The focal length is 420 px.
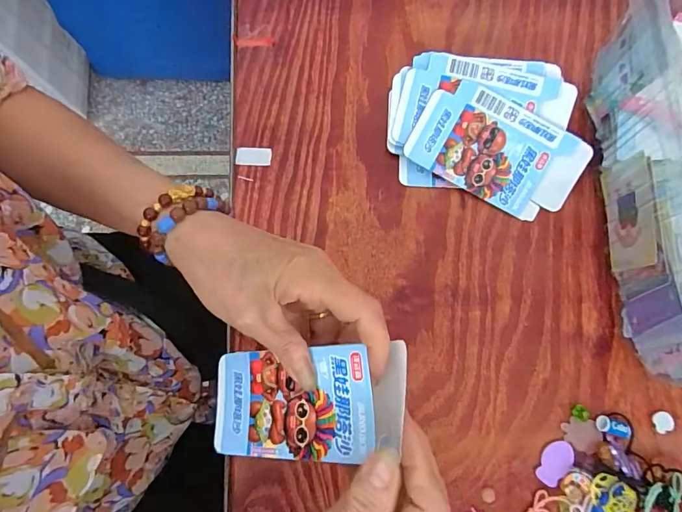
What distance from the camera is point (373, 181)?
0.385 meters

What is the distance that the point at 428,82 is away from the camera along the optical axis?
369mm

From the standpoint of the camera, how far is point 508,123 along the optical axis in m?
0.368

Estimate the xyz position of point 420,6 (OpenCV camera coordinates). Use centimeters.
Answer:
(8.1, -25.2, 42.6)

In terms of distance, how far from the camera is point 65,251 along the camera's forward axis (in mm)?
295

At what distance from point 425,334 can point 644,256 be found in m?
0.177

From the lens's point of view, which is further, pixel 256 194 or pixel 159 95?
pixel 159 95

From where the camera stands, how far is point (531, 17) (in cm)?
42.1

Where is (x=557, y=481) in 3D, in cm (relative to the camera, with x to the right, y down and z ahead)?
(17.0, 17.7, 32.9)

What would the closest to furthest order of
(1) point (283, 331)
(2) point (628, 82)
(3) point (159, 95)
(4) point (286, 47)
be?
(1) point (283, 331) → (2) point (628, 82) → (4) point (286, 47) → (3) point (159, 95)

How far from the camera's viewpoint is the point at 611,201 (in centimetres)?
35.9

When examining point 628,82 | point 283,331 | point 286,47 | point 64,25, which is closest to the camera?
point 283,331

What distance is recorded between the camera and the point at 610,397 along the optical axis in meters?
0.347

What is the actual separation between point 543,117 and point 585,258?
0.424 feet

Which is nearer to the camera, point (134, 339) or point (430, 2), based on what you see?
point (134, 339)

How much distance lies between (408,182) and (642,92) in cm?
18.8

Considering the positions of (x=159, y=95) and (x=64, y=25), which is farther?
(x=159, y=95)

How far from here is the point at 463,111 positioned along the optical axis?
36.6 cm

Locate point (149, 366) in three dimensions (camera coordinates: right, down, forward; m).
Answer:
(-0.162, 0.094, 0.355)

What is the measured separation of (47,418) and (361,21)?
1.386 ft

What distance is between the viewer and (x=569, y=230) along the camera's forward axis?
37.7 cm

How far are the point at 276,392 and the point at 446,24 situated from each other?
384 millimetres

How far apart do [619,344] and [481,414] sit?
13.4cm
